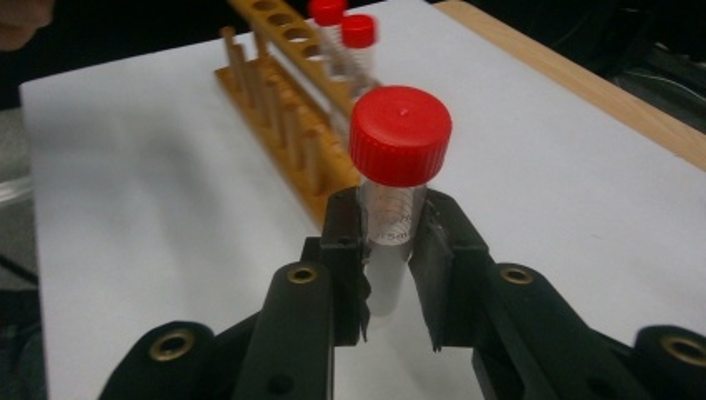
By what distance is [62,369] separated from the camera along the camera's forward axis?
199 millimetres

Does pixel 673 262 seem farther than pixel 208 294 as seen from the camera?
Yes

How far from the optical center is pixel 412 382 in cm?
20.3

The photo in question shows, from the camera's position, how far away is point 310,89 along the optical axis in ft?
1.240

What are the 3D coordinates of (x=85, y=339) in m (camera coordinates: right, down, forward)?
(-0.155, 0.082, 0.210)

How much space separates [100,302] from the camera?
0.737 ft

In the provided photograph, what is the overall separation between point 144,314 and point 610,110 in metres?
0.492

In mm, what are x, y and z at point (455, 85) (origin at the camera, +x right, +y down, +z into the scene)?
(112, -123, 393)

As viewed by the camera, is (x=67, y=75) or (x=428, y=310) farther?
(x=67, y=75)

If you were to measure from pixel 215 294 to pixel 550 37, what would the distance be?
1.507 metres

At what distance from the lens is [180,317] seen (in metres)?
0.221

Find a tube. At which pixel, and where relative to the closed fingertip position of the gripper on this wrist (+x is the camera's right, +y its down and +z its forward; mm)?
(398,167), offset (-1, -12, -53)

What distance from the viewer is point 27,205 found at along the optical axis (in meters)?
1.053

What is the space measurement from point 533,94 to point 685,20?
1.874 m

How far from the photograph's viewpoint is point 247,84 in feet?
1.010

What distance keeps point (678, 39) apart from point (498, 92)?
1.923 m

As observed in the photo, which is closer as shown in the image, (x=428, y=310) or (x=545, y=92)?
(x=428, y=310)

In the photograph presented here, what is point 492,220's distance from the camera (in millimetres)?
279
